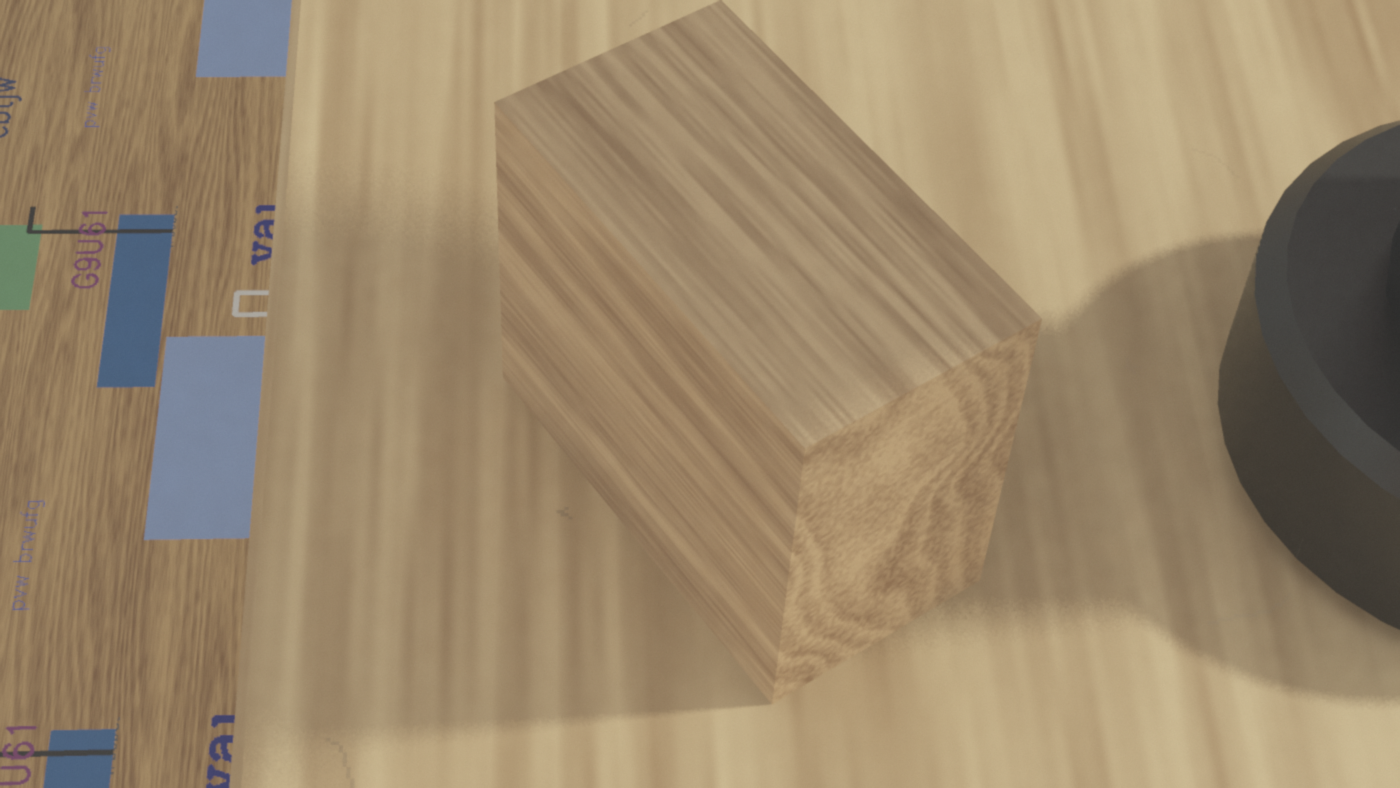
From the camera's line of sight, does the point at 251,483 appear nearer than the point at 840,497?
No

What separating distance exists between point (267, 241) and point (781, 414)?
0.941 m

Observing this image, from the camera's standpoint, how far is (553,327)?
0.367 metres

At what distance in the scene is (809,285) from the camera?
0.328 m

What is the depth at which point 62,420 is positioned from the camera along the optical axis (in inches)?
45.17

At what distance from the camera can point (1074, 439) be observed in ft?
1.291

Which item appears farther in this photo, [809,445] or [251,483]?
[251,483]

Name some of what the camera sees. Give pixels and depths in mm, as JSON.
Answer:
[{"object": "block", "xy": [755, 342], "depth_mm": 321}]

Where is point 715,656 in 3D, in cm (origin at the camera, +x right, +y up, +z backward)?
(0.2, -3.9, -36.5)

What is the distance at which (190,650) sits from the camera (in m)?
1.072

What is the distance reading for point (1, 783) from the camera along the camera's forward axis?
1.027 meters

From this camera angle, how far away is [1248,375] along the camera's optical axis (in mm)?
376

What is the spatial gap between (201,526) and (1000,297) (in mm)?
833

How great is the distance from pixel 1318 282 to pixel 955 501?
0.226 feet

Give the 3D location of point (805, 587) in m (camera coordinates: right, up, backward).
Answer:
(0.015, -0.027, -0.339)

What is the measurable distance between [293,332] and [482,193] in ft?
0.144

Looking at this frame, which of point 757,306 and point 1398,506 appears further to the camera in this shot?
point 1398,506

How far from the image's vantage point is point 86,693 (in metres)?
1.056
